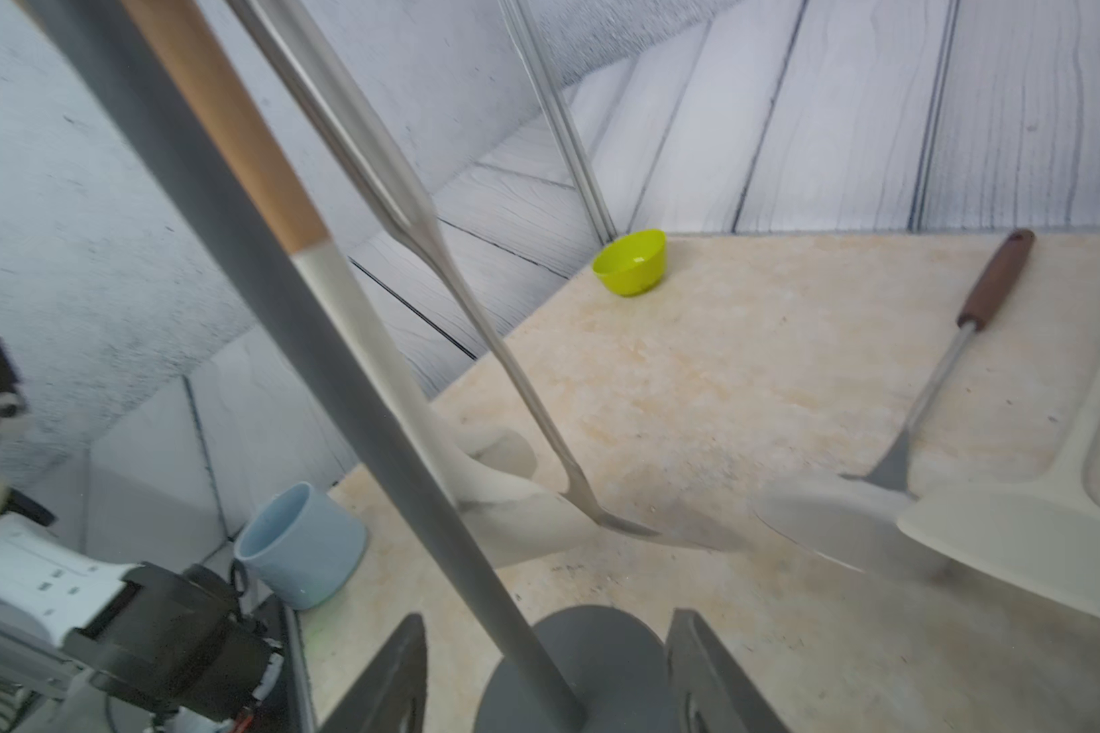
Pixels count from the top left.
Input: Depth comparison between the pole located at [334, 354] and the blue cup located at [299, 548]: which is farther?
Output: blue cup
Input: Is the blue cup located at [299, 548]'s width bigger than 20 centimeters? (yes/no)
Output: No.
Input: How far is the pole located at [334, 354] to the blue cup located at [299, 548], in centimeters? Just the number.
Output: 37.7
